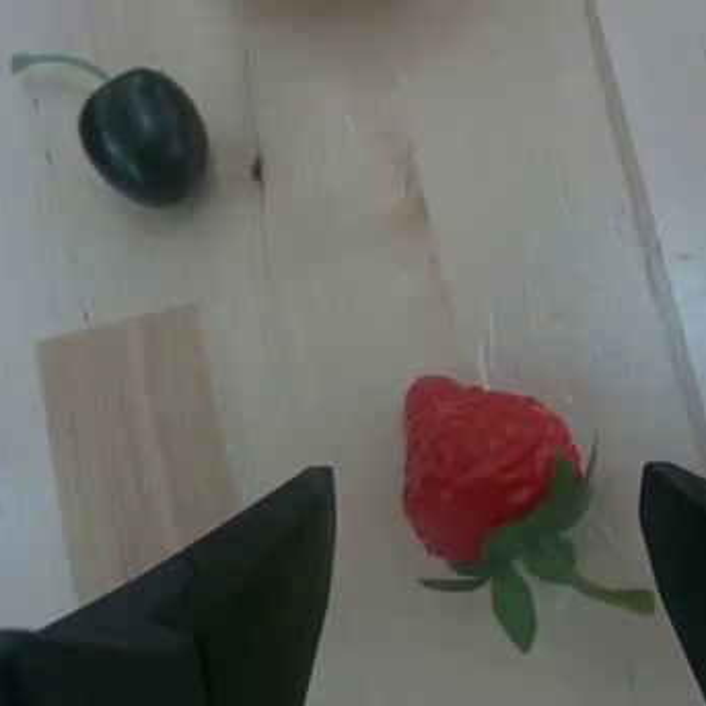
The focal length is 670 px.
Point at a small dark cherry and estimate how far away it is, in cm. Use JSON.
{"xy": [147, 136], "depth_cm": 12.7}
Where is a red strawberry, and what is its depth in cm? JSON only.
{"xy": [476, 478], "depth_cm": 10.3}
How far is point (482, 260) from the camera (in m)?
0.137
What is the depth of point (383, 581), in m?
0.134
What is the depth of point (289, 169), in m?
0.143
